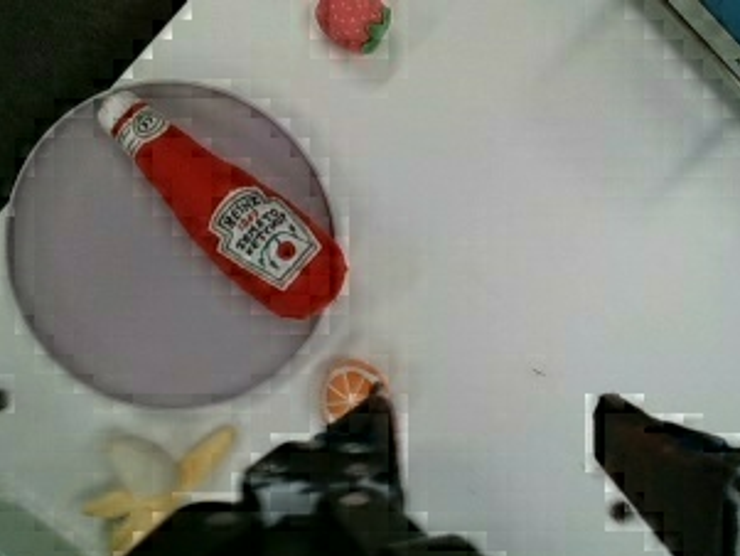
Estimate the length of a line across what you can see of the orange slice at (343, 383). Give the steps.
Real span ≈ 5.0 cm
Edges: (319, 403), (370, 364)
Span in the image = sqrt((370 - 319)^2 + (403 - 364)^2) = 64 px
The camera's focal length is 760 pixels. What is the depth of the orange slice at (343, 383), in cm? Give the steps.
Depth = focal length * real span / span in the image = 760 * 5.0 / 64 = 59.4 cm
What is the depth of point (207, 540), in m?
0.11
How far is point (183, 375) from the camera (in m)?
0.58
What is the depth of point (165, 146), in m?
0.55
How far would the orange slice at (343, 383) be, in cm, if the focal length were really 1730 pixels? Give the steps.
Depth = focal length * real span / span in the image = 1730 * 5.0 / 64 = 135.2 cm
